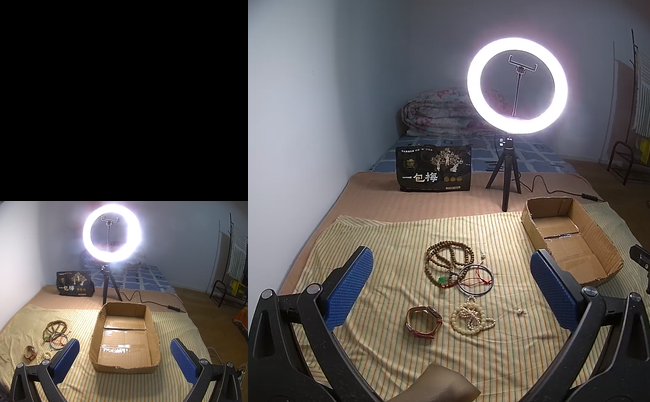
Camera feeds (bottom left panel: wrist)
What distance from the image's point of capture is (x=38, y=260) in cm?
55.9

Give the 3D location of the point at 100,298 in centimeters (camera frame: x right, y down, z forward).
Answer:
(-13.1, -2.0, 58.9)

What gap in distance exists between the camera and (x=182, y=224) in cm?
119.7

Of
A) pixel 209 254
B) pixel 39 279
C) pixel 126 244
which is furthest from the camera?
pixel 209 254

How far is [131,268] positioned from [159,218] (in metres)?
1.01

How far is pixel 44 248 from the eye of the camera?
581mm

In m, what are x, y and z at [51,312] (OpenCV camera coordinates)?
(-0.353, 0.048, 0.439)

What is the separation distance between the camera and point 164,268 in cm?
163.2

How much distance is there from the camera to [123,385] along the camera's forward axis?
20.8 cm

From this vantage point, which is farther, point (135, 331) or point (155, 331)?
point (135, 331)

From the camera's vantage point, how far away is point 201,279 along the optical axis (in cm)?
158.6

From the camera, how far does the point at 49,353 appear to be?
10.15 inches

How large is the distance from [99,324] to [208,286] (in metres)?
2.17

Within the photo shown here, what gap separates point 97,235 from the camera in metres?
0.40

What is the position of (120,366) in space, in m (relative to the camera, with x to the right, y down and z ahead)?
(-0.010, 0.174, 0.252)

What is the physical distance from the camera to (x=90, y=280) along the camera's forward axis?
552 mm

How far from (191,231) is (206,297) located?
46.27 inches

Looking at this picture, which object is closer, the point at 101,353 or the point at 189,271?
the point at 101,353

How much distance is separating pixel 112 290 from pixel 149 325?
1.279 ft

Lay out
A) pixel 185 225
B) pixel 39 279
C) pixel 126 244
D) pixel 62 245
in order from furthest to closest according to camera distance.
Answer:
pixel 185 225
pixel 62 245
pixel 39 279
pixel 126 244

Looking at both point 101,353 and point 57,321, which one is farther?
point 57,321

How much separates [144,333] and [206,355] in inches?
10.26

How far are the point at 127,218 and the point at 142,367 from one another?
468mm
